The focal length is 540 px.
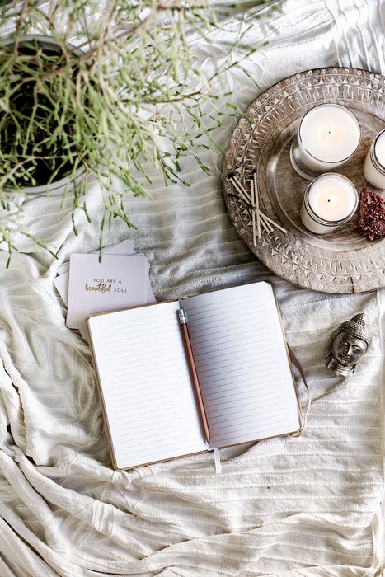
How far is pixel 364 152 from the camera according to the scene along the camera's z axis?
100 cm

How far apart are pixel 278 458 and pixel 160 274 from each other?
17.0 inches

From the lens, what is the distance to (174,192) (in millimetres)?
1094

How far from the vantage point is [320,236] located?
1.00 m

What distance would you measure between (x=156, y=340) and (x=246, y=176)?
35 cm

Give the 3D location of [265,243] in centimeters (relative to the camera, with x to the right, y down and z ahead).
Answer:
(13, -8, 100)

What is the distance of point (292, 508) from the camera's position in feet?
3.42

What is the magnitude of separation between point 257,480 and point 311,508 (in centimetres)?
11

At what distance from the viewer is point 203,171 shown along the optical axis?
1.09 metres

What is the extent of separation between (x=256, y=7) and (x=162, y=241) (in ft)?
1.66

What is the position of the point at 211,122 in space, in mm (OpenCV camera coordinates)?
(39, -338, 1105)

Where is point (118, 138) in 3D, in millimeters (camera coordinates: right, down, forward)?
(-84, -169, 612)

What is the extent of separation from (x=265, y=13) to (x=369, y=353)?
70 cm

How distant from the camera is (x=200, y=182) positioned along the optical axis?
1.09 metres

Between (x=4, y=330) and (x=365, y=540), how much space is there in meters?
0.81

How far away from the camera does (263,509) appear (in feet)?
3.43

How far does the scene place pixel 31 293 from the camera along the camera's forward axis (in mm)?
1056

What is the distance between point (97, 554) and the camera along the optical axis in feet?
3.40
